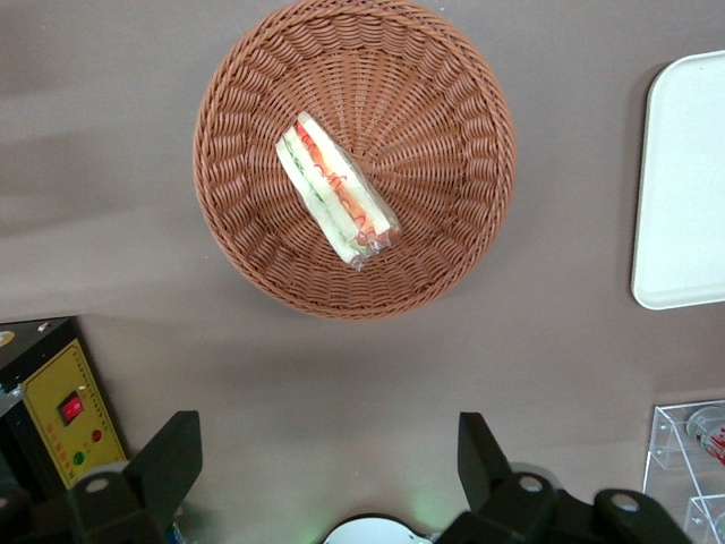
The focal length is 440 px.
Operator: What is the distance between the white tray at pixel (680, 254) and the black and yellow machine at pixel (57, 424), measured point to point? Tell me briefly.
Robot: ~70 cm
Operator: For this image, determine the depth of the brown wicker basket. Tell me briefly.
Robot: Estimated at 42 cm.
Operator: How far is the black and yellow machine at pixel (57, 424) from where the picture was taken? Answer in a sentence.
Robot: The black and yellow machine at pixel (57, 424) sits about 46 cm away.
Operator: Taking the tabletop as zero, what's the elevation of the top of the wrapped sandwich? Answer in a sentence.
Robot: Its top is 13 cm up.
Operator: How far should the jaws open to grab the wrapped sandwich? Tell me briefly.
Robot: Looks like 6 cm.
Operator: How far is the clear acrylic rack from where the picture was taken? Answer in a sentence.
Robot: The camera is 61 cm from the clear acrylic rack.
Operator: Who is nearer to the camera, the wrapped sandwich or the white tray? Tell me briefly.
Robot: The wrapped sandwich.
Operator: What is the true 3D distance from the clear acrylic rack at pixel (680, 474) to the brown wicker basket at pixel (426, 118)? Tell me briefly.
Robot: Somewhere around 60 cm.
